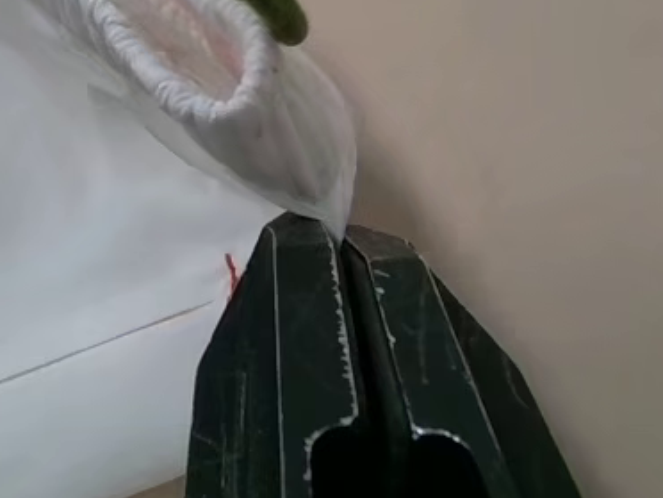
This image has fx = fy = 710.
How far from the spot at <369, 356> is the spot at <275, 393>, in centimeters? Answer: 1.1 cm.
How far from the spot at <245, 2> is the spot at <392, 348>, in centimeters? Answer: 3.5 cm.
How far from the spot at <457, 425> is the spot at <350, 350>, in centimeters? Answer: 1.1 cm.
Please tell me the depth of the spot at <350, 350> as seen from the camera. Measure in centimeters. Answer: 6.5 cm.
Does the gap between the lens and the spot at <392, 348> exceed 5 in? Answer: Nope.
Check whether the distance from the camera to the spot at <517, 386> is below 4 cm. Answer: Nope.
